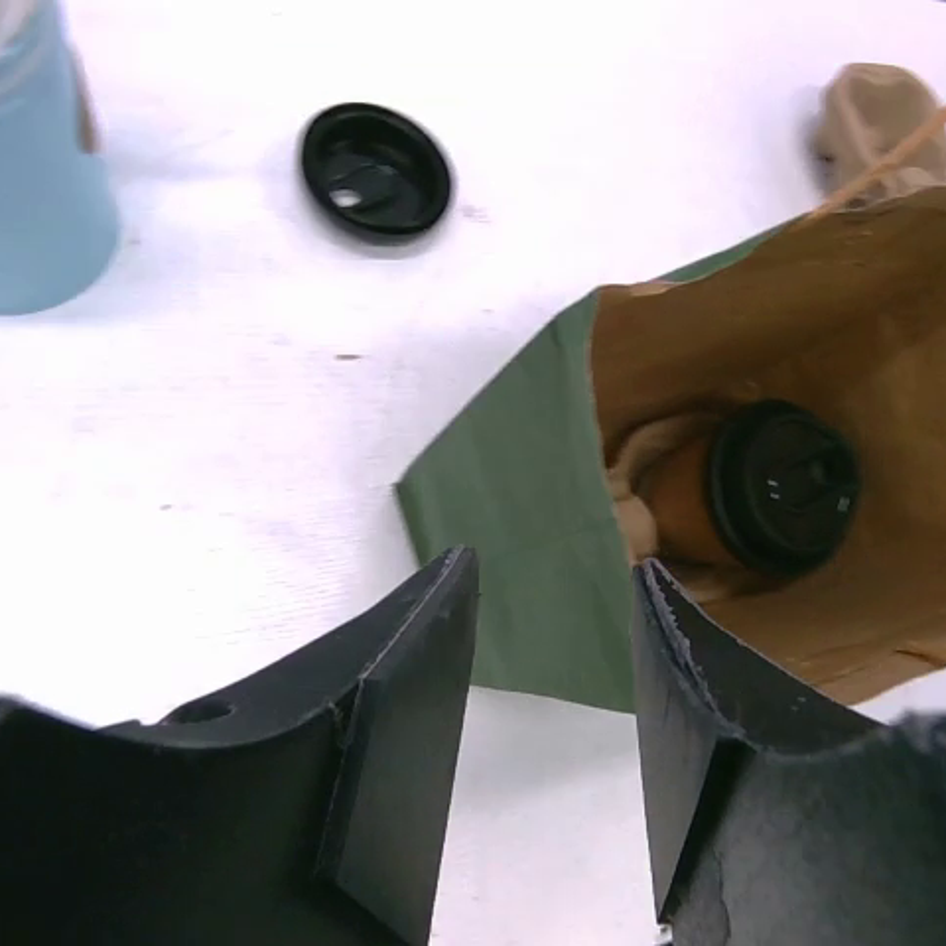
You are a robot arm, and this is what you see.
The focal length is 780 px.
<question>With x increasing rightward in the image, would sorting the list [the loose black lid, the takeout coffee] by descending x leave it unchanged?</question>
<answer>No.</answer>
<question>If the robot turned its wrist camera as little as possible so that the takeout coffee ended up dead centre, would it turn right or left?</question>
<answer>Right.</answer>
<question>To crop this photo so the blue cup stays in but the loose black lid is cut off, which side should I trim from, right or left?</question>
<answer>Right.</answer>
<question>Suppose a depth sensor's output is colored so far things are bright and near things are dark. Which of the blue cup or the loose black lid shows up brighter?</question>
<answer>The loose black lid.</answer>
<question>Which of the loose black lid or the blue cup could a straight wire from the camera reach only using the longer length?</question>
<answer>The loose black lid.</answer>
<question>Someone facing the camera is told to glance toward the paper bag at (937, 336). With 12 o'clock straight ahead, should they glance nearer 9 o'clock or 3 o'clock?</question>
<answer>9 o'clock.</answer>
